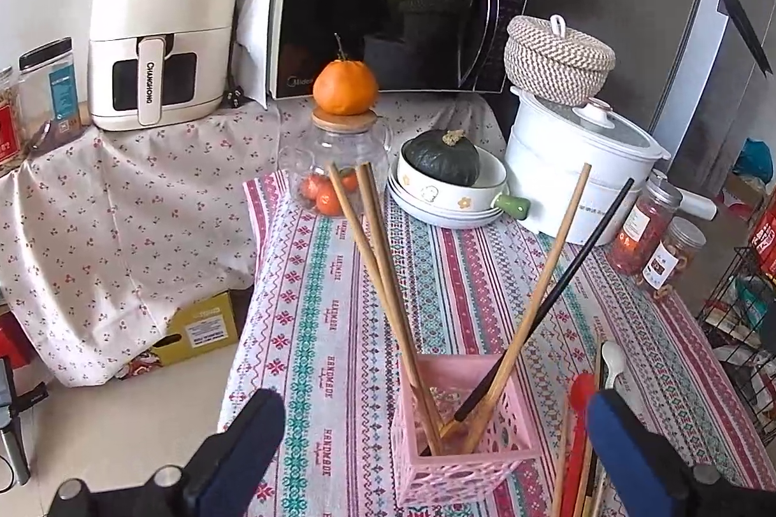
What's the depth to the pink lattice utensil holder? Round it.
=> It's roughly 22 cm from the lens.
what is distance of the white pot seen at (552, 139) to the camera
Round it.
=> 46 cm from the camera.
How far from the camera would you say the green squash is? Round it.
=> Looks like 47 cm.
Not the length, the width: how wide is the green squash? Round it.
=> Approximately 10 cm.
